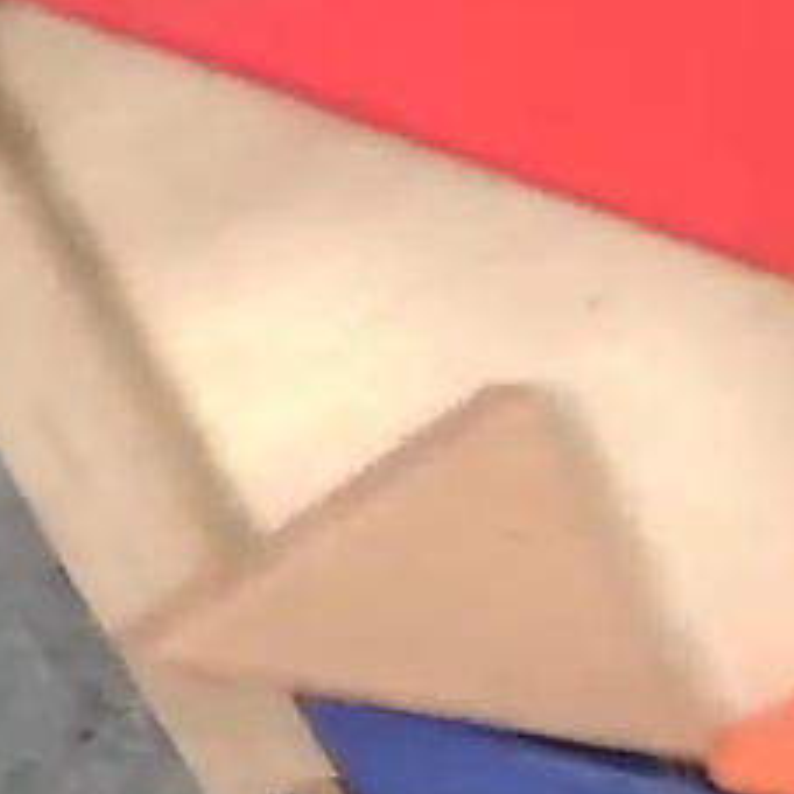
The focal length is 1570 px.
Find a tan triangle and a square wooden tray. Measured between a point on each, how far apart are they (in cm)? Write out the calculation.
Tan triangle: at (463, 582), depth ≈ 11.8 cm
Square wooden tray: at (190, 292), depth ≈ 11.5 cm
Difference in the image plane ≈ 2.9 cm
Depth difference = 11.8 - 11.5 = 0.3 cm
Straight-line distance = √(difference in the image plane² + depth difference²) = √(2.9² + 0.3²) = 2.9 cm
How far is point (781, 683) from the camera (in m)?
0.130
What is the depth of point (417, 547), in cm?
11.7
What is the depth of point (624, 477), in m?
0.123
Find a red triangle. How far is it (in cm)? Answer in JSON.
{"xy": [736, 12], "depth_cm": 10.4}
